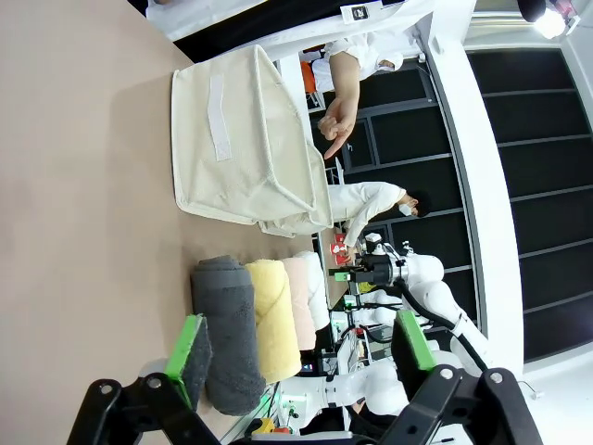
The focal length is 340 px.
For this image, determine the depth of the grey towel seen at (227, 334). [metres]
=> 0.39
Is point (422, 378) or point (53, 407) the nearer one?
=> point (422, 378)
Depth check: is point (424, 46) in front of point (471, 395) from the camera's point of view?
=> no
